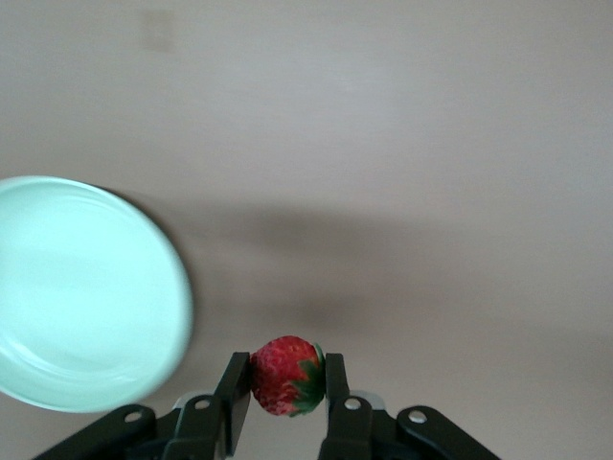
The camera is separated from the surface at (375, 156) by 29.2 centimetres.
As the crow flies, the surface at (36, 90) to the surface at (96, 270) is 14.8 centimetres.
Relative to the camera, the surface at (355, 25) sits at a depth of 27.3 centimetres.
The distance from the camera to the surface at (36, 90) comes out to 28.6 centimetres.
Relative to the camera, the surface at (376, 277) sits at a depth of 31.2 centimetres.
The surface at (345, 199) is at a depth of 29.9 centimetres.
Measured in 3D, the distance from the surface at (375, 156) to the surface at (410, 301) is 12.5 centimetres.
